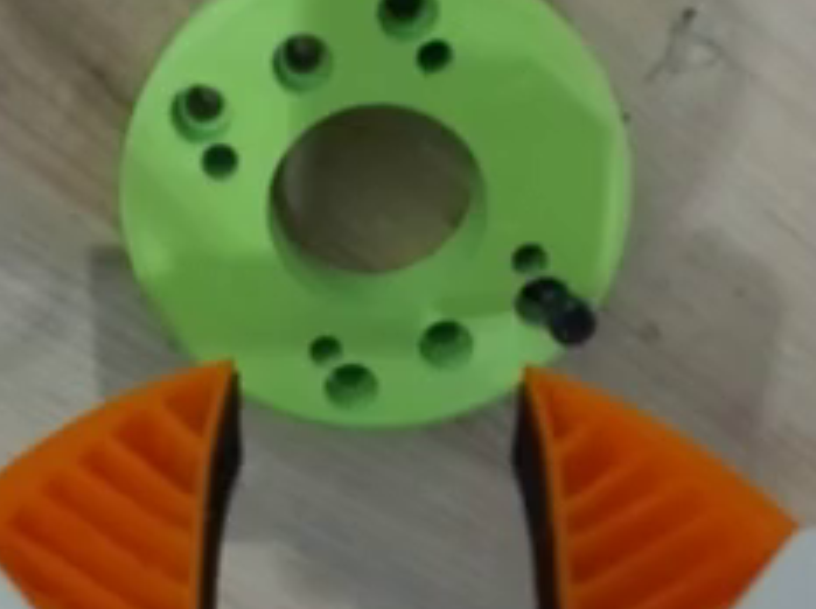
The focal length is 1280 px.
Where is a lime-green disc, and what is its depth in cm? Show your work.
Location: (372, 351)
Opposite edges: (182, 28), (516, 295)
Size in pixels = sqrt((516 - 182)**2 + (295 - 28)**2) = 428 px
True size ~ 7.7 cm
Distance = focal length * true size / size in pixels = 1280 * 7.7 / 428 = 23.0 cm
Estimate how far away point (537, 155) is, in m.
0.226
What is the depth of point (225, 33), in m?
0.215
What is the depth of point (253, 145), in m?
0.221
